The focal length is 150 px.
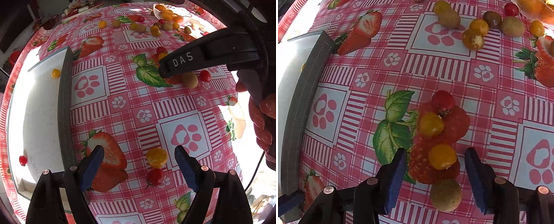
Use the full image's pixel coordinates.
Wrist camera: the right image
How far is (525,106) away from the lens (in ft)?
0.378

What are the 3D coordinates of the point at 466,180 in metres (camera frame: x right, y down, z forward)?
(0.041, 0.057, 0.114)

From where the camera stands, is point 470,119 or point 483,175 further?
point 470,119

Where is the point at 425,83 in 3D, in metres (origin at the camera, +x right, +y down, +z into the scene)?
(0.008, -0.027, 0.144)

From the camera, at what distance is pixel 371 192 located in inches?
2.71

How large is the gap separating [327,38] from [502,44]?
226mm

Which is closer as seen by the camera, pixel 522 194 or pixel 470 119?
pixel 522 194

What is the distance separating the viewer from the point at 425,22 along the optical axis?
0.538 ft

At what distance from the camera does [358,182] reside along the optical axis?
136mm

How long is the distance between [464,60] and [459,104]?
1.84 inches

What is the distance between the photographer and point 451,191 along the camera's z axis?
0.099 m

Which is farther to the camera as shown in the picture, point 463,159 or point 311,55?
point 311,55

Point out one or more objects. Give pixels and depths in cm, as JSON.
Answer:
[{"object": "yellow tomato", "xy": [442, 157], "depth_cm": 10.9}, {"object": "green-brown fruit", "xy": [446, 195], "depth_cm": 9.9}]

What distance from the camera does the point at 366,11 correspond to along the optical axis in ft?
0.652

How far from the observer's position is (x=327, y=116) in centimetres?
16.4

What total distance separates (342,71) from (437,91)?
0.414 feet

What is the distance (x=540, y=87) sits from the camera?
0.115m

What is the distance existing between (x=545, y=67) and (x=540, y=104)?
1.94 inches
